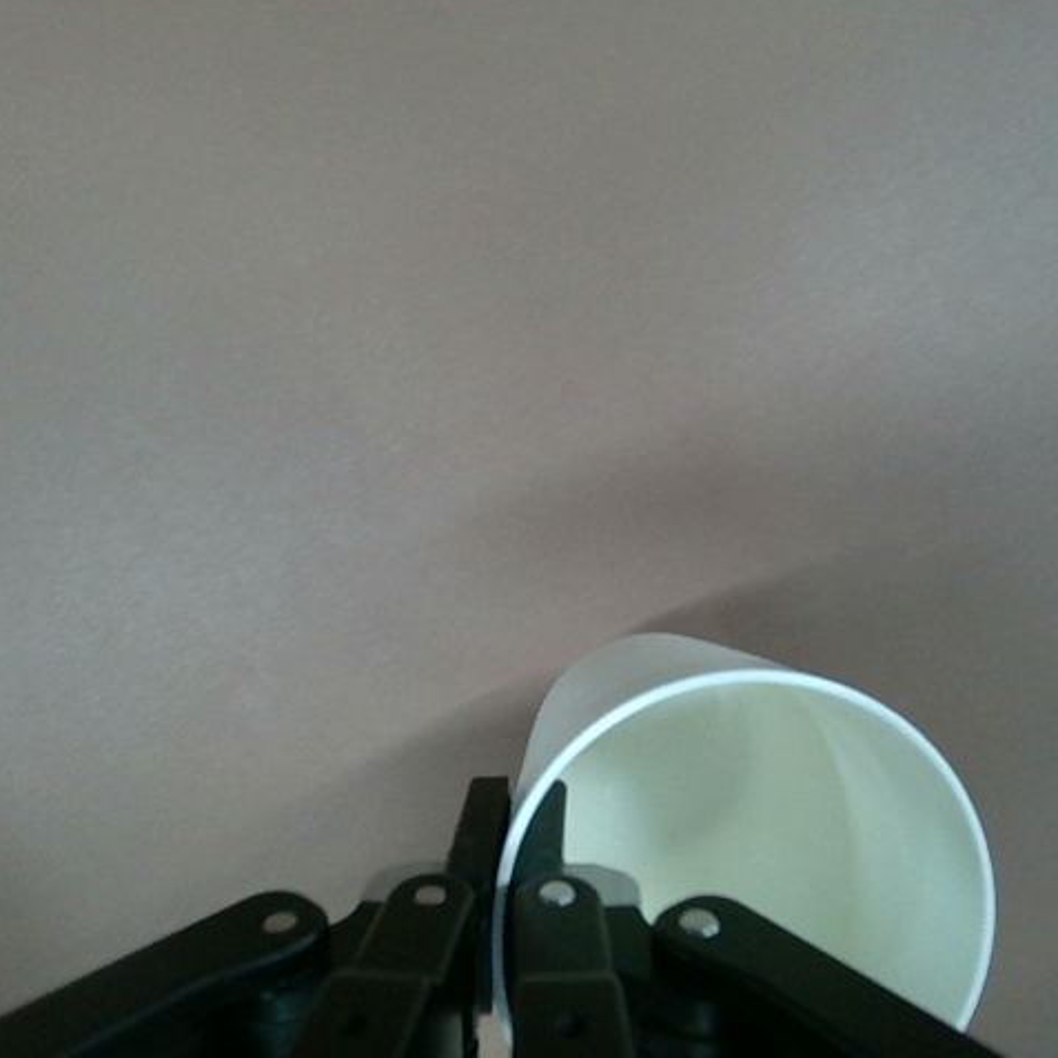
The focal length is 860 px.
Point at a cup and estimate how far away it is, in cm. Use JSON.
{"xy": [746, 779], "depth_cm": 20.2}
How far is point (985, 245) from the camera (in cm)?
24.9
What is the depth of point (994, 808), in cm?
25.0
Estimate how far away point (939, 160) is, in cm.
24.8
